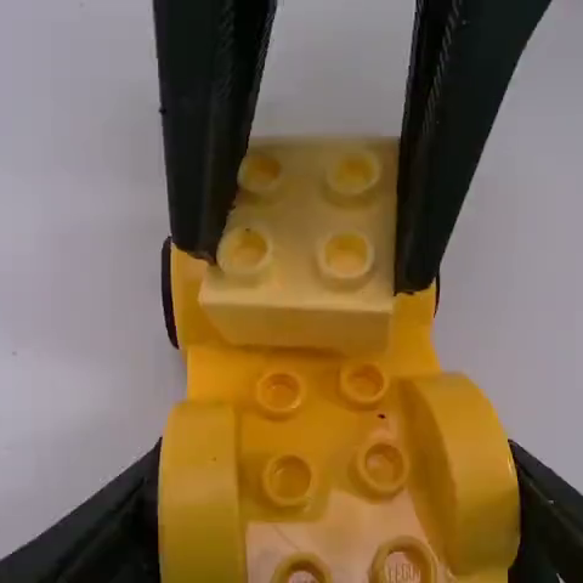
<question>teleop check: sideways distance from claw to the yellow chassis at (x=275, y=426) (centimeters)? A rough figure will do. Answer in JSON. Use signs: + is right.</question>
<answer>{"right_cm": -1}</answer>
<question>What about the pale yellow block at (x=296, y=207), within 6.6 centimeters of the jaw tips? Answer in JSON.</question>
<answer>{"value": true}</answer>
